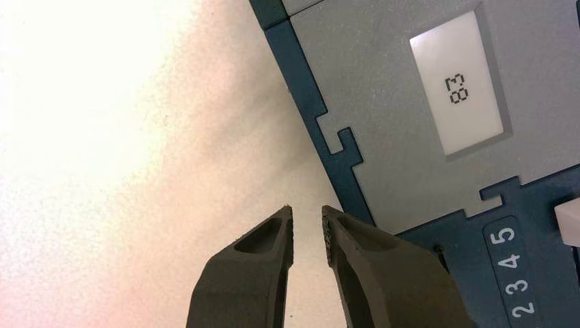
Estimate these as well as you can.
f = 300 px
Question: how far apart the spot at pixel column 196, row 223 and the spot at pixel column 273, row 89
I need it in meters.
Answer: 0.116m

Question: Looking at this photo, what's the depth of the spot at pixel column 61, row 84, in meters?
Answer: 0.195m

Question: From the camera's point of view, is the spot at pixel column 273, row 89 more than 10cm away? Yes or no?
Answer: yes

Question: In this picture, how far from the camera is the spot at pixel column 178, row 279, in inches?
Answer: 9.5in

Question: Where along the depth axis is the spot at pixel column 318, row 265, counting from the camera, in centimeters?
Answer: 23.7cm

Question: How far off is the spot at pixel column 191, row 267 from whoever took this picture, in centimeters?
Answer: 23.7cm

